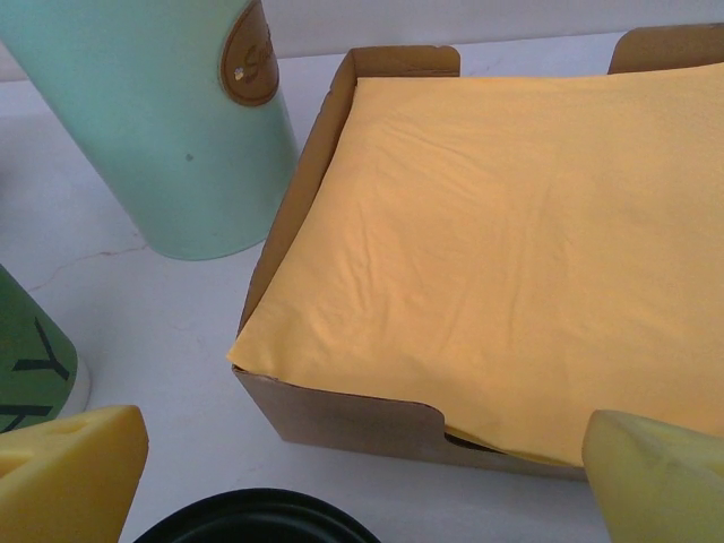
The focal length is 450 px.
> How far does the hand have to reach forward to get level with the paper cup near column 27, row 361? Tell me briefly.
About 5.8 cm, forward only.
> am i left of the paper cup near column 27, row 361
No.
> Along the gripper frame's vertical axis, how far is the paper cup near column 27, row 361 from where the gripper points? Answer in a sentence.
The gripper's vertical error to the paper cup near column 27, row 361, expressed in its own frame, is 2.9 cm down.
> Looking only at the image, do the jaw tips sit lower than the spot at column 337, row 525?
No.
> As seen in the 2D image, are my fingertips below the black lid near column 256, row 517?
No.
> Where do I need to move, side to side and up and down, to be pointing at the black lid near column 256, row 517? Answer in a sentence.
Translate 2.8 cm to the left and 3.4 cm down.
